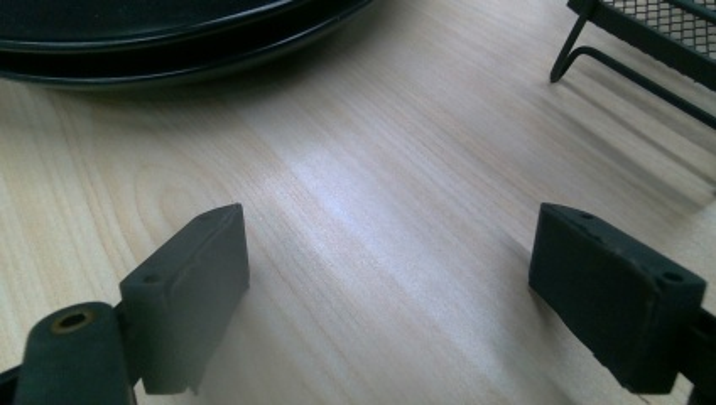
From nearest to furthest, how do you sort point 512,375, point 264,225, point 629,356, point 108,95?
point 629,356
point 512,375
point 264,225
point 108,95

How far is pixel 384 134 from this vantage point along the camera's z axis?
12.7 cm

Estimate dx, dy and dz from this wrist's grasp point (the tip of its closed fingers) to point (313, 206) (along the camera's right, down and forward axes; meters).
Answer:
(-0.022, -0.005, 0.002)

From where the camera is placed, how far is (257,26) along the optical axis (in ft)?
0.350

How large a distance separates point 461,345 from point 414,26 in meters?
0.127

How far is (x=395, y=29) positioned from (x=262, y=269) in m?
0.113

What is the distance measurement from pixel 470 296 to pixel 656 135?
0.091 metres

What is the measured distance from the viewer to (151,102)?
0.445 ft

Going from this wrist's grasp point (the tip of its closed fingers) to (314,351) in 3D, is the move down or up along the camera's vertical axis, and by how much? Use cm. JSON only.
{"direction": "down", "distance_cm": 3.2}

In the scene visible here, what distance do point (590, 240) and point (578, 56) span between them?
0.301 ft

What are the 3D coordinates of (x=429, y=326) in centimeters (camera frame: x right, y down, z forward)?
(1.9, 3.3, 9.7)

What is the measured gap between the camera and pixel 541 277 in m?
0.089

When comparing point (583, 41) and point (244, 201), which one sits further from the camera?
point (583, 41)

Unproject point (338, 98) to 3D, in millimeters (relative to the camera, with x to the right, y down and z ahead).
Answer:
(-7, -38, 135)

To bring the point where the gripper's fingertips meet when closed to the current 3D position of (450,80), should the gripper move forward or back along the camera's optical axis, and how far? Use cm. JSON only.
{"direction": "forward", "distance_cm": 2.7}

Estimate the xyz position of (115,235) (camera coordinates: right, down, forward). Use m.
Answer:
(-0.073, 0.010, 0.110)

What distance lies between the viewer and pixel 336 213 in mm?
113

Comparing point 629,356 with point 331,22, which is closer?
point 629,356

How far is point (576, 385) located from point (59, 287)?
0.460ft

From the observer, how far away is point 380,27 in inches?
6.09

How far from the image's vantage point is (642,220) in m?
0.111

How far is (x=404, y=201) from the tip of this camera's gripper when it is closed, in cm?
0.9

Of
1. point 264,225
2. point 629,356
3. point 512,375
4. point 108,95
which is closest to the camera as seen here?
point 629,356

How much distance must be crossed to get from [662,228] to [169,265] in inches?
5.21

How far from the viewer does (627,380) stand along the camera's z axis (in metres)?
0.064

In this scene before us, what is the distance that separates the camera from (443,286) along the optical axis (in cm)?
10.2

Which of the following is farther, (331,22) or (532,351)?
(331,22)
